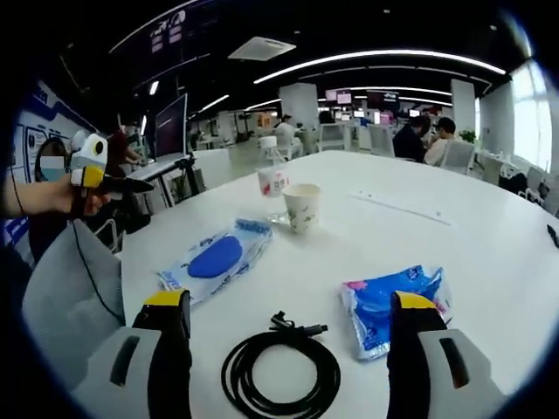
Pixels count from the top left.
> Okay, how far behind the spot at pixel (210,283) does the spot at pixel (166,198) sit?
about 1152mm
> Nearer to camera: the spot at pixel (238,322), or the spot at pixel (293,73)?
the spot at pixel (238,322)
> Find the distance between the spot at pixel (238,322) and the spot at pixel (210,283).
about 83mm
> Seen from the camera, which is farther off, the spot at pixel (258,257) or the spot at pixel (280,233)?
the spot at pixel (280,233)
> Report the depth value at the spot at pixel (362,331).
about 143mm
